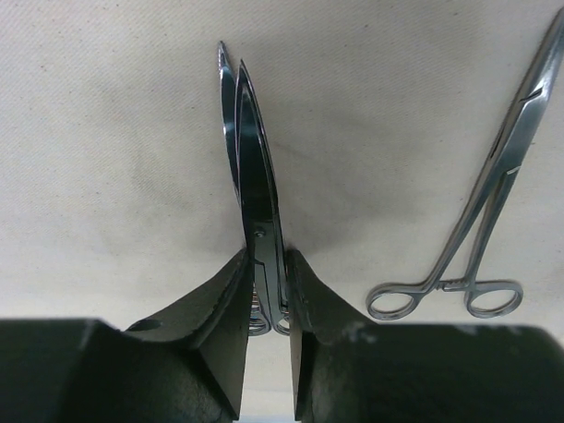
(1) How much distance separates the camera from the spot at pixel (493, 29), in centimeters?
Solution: About 8.2 cm.
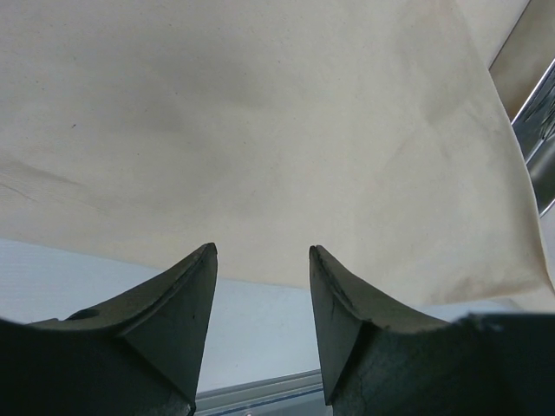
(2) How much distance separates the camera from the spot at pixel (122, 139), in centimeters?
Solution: About 18.8 cm.
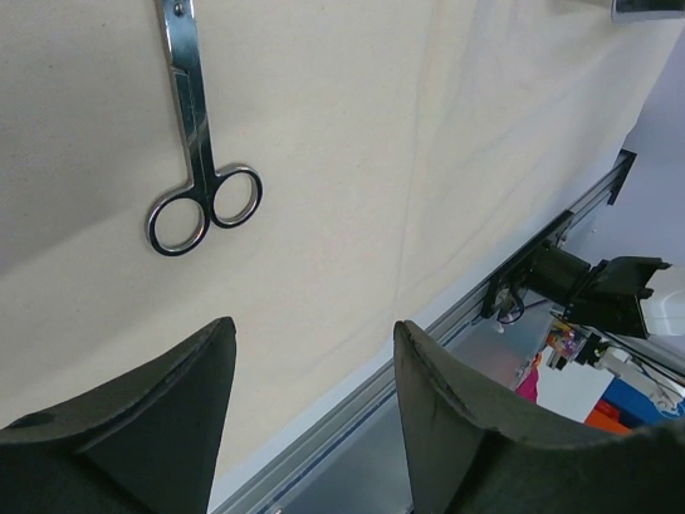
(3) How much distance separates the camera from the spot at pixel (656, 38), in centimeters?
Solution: About 55.4 cm.
